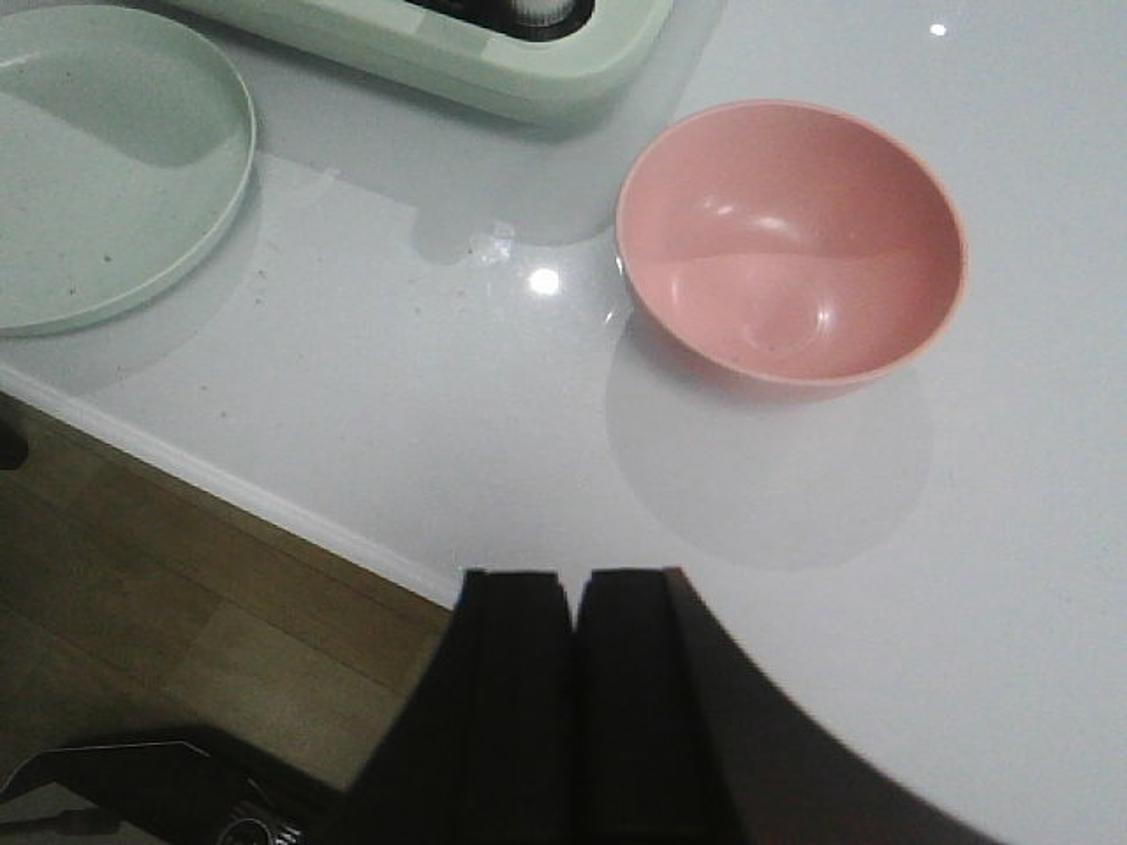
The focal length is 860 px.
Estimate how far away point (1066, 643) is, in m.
0.33
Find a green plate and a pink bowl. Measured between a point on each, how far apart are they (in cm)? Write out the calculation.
Green plate: at (127, 118), depth: about 41.7 cm
Pink bowl: at (793, 245), depth: about 38.1 cm
Gap in the image plane: about 31.5 cm
Depth gap = 41.7 - 38.1 = 3.6 cm
Distance = sqrt(gap in the image plane^2 + depth gap^2) = sqrt(31.5^2 + 3.6^2) = 31.7 cm
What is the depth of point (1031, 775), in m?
0.30
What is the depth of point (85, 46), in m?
0.43
